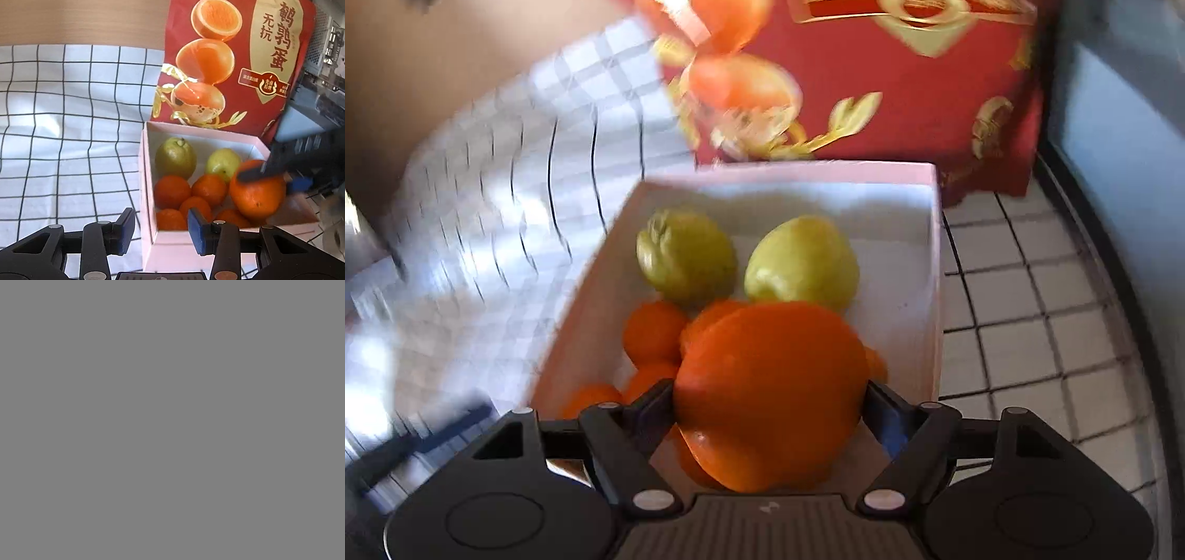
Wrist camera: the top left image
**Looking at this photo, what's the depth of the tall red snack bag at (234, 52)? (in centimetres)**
31.9 cm.

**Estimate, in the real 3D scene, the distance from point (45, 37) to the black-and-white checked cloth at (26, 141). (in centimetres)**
17.8 cm.

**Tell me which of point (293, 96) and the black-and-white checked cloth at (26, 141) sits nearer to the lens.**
The black-and-white checked cloth at (26, 141).

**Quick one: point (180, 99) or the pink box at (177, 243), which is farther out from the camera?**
Point (180, 99).

